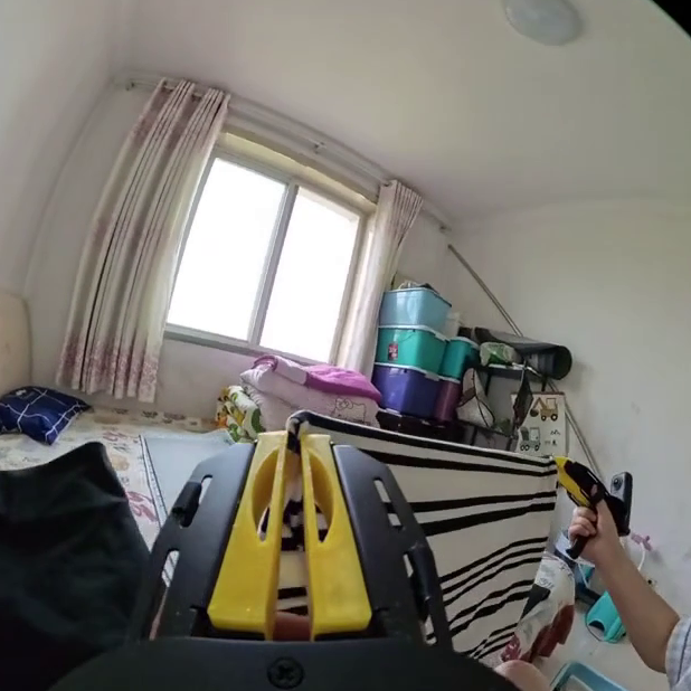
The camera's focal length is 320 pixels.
- quick q: point <561, 387> under 1 metre from the cam? True or false?
- false
- Does point <167, 347> fall at a range of less than 1.1 metres from the camera? True or false?
- false
- Camera-to-point <107, 567> range (m)?
- ~0.28 metres
